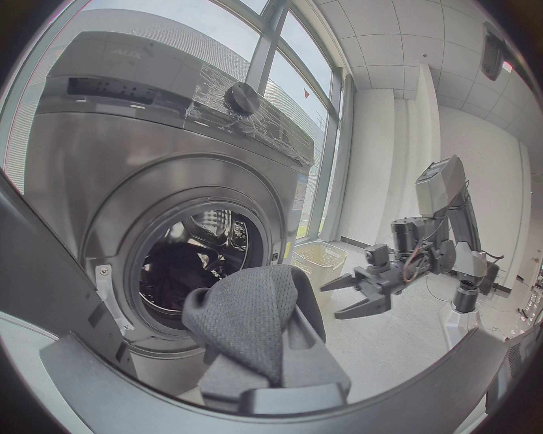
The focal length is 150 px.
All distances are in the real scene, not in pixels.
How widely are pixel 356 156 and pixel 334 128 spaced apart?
559mm

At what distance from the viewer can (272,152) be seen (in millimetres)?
289

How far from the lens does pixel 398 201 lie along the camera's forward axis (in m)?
1.79

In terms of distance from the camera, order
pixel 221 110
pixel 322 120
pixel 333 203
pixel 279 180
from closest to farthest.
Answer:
pixel 221 110, pixel 279 180, pixel 322 120, pixel 333 203

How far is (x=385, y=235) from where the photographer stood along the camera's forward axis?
6.452ft

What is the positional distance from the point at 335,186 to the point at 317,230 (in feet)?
2.28

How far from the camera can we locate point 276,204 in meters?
0.35

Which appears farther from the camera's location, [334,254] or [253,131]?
[334,254]

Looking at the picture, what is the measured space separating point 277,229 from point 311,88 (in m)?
1.85

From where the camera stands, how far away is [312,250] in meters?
1.00

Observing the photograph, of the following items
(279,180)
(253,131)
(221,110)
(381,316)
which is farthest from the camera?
(381,316)

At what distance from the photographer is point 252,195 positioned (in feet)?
0.97

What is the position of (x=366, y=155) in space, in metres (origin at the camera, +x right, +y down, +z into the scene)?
(1.447, -0.939, 1.895)

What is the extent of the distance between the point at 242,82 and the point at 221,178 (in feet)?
0.54

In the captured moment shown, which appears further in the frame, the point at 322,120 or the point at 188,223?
the point at 322,120

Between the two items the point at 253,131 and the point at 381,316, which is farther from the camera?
the point at 381,316

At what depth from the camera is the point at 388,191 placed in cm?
184.5

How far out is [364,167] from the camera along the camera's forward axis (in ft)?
6.37

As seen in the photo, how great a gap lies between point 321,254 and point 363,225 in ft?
4.91

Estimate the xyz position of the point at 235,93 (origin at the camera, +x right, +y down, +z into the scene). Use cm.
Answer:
(-5.4, -18.7, 17.7)

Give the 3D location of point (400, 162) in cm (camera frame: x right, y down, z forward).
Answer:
(192.4, -82.1, 167.2)

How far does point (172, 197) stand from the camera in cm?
18.0

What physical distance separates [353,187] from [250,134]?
2.27m
